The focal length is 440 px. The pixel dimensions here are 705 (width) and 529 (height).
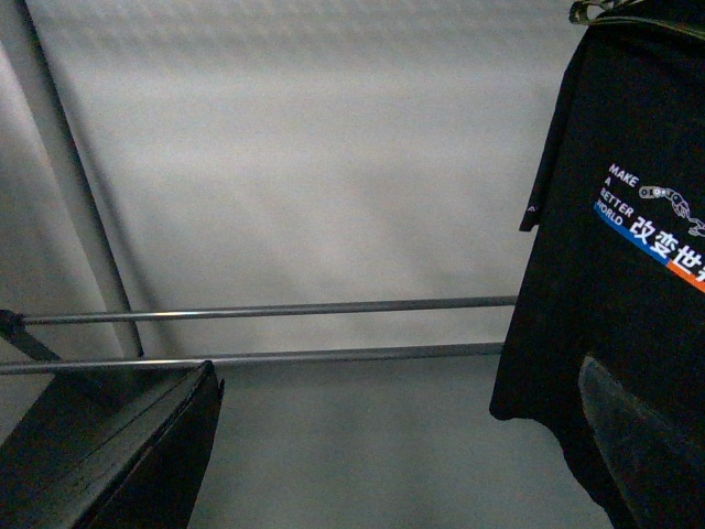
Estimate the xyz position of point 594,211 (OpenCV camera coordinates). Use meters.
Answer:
(0.347, -0.085, 0.627)

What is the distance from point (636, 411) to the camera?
0.264ft

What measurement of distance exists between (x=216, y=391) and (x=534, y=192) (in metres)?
0.679

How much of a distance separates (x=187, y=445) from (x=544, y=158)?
68.2 cm

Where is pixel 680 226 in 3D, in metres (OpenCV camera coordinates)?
(0.378, -0.050, 0.502)

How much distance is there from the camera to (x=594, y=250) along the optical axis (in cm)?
64.0

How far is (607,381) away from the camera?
90 millimetres

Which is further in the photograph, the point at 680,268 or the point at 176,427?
the point at 680,268

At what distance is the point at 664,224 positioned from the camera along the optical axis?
1.715 feet

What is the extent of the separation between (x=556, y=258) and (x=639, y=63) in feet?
0.958

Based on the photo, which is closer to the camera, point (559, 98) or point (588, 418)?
point (588, 418)

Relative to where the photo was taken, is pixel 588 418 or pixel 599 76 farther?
pixel 599 76

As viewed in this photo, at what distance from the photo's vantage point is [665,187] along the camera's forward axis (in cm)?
51.4

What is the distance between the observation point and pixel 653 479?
0.078 m

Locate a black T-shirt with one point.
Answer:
(628, 287)

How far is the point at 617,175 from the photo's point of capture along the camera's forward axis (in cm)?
57.9

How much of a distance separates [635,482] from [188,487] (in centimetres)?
8.5

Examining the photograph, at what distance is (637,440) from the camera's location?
0.081 meters
